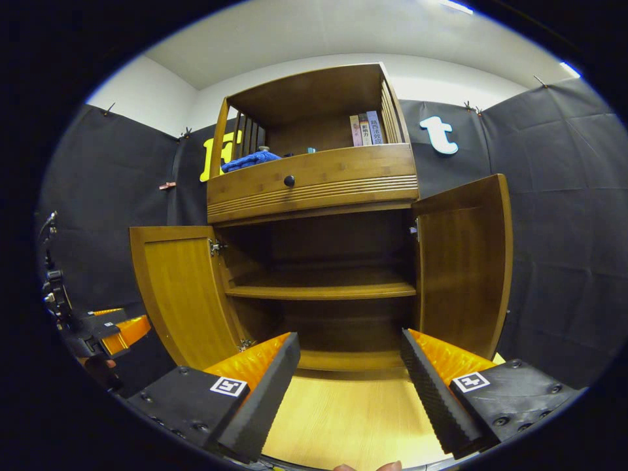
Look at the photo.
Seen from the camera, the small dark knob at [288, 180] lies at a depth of 18.4in.
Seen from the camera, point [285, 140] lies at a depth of 36.0in.
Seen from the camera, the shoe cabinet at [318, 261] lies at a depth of 35.4in.
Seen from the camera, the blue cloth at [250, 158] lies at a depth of 22.1in.
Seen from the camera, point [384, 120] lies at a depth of 27.5in.
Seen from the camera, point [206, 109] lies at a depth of 43.8in.
